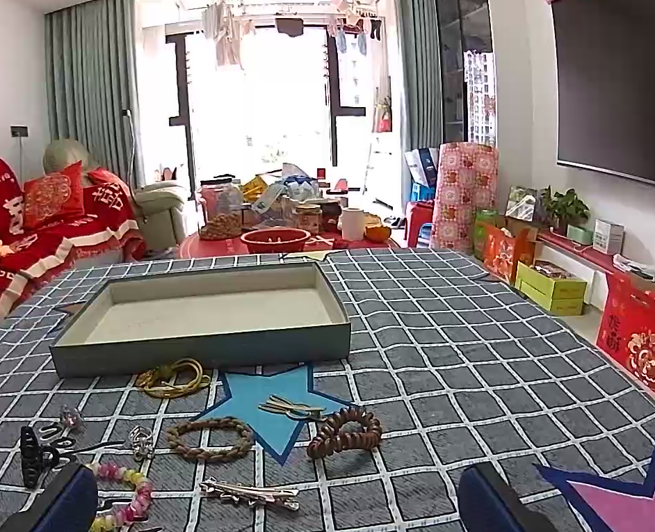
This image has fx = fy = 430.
- I'm trying to figure out if pixel (368,293) or pixel (40,125) is closer to the camera. Which?
- Looking at pixel (368,293) and pixel (40,125), the camera sits closer to pixel (368,293).
- Between pixel (40,49) and pixel (409,263), what's the distance (cm)? Roughly is fine.
- In the real scene, pixel (40,49) and pixel (409,263) are separated by 382 centimetres, point to point.
- Tell me how much more distant pixel (40,49) is than pixel (135,314). Measure in cm. Roughly is fine.
- Pixel (40,49) is more remote from the camera than pixel (135,314) by 228 centimetres.
- What margin of depth does pixel (409,263) have over pixel (313,361) (cm)? Roughly is fine.
- From the viewpoint, pixel (409,263) is farther than pixel (313,361) by approximately 32 centimetres.
- Depth to pixel (549,239), please. Measure in cm. Roughly is fine.
- Measured from the camera, pixel (549,239) is 222 centimetres away.
- In the actual world, pixel (40,125) is how far from pixel (368,293) (cm)? Roughly is fine.
- Going straight from pixel (40,125) to pixel (368,293) covers 357 centimetres.
